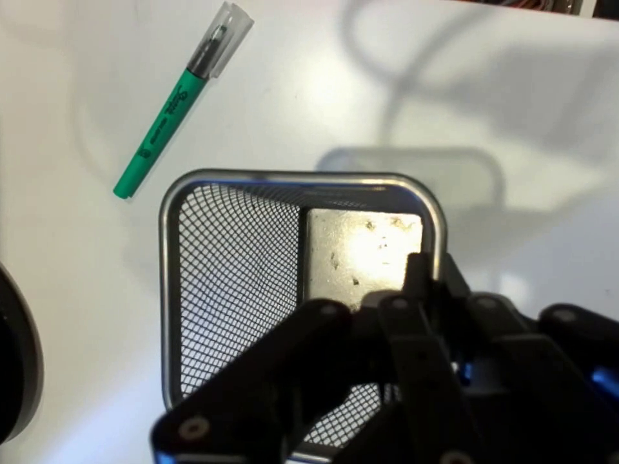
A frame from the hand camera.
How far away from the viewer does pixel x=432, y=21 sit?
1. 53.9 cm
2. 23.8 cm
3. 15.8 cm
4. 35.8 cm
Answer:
2.
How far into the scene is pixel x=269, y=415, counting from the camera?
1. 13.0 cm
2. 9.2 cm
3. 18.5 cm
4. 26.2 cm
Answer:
2.
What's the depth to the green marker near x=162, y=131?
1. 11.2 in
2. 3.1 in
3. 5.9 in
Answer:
1.
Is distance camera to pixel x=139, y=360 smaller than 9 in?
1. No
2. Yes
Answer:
1.
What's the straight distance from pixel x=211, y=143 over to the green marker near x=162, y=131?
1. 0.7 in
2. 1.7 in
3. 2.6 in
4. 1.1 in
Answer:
4.
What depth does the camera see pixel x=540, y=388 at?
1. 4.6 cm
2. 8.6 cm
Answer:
2.
